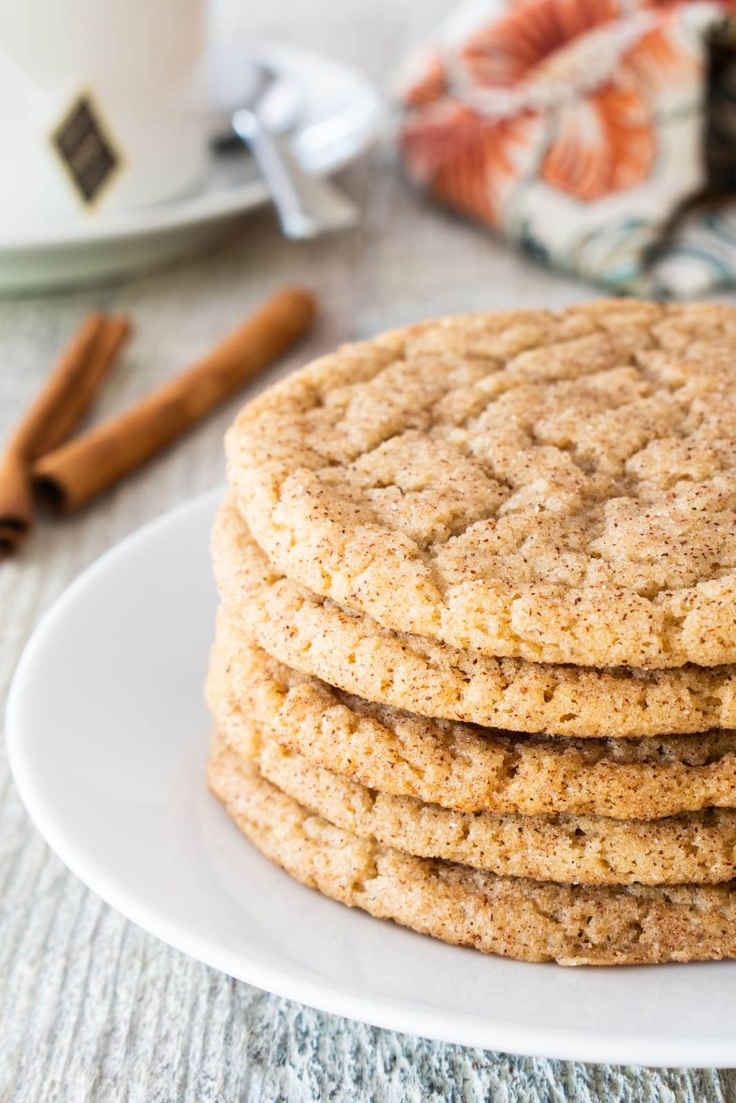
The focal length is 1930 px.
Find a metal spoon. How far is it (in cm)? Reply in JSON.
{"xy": [276, 154], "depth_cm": 48.4}
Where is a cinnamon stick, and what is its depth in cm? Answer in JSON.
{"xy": [172, 406], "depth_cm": 42.6}
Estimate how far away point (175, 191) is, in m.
0.47
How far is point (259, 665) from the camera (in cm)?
30.0
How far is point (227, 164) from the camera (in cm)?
51.0
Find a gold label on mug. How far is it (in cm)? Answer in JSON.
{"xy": [85, 149], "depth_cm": 45.0}
